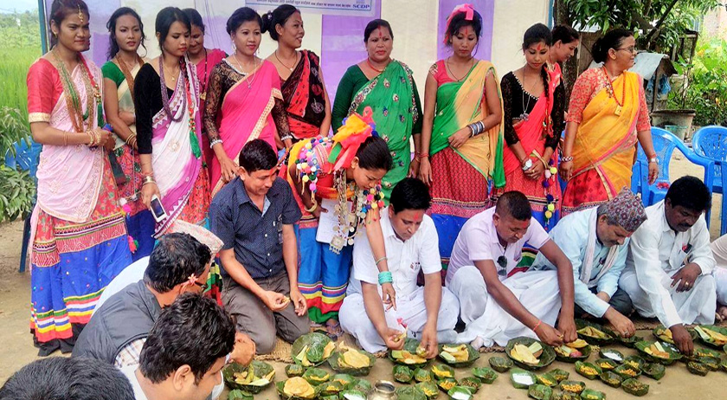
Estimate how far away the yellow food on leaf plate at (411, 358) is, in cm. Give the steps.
Opposite edges: (401, 350), (427, 360)
Actual span ≈ 14.6 cm
Span in pixels = √((427 − 401)² + (360 − 350)²) = 28 px
Focal length ≈ 620 px
Depth = focal length × actual span ÷ span in pixels = 620 × 14.6 ÷ 28 = 323.3 cm
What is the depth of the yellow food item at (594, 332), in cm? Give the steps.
Opposite edges: (578, 329), (612, 338)
Actual span ≈ 20.6 cm
Span in pixels = √((612 − 578)² + (338 − 329)²) = 35 px
Depth = focal length × actual span ÷ span in pixels = 620 × 20.6 ÷ 35 = 364.9 cm
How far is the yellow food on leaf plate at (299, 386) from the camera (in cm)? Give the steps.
Opposite edges: (283, 387), (316, 390)
Actual span ≈ 15.9 cm
Span in pixels = √((316 − 283)² + (390 − 387)²) = 33 px
Depth = focal length × actual span ÷ span in pixels = 620 × 15.9 ÷ 33 = 298.7 cm
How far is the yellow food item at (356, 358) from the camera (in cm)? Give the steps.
Opposite edges: (340, 356), (370, 363)
Actual span ≈ 16.1 cm
Span in pixels = √((370 − 340)² + (363 − 356)²) = 31 px
Depth = focal length × actual span ÷ span in pixels = 620 × 16.1 ÷ 31 = 322.0 cm
